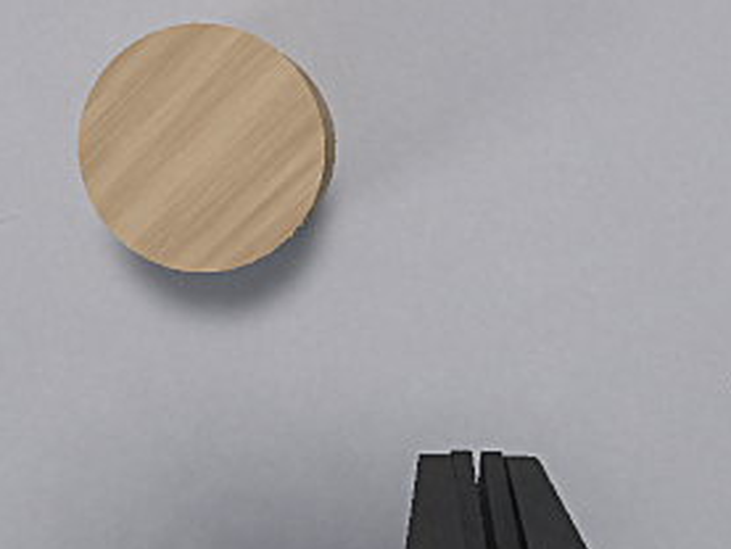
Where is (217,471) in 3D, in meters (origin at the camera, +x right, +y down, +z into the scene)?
(-0.027, 0.035, 0.183)

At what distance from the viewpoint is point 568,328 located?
0.178m

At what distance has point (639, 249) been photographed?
0.175 m

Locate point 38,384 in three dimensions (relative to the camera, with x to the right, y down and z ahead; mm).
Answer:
(-59, 20, 182)

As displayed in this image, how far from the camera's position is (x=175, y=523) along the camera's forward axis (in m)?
0.185

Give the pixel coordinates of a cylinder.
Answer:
(204,146)

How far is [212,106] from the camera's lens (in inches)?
5.85

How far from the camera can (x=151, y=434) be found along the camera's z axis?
0.183m

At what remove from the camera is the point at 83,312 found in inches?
7.10

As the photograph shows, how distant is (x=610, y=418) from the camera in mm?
180

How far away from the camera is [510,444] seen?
0.181m
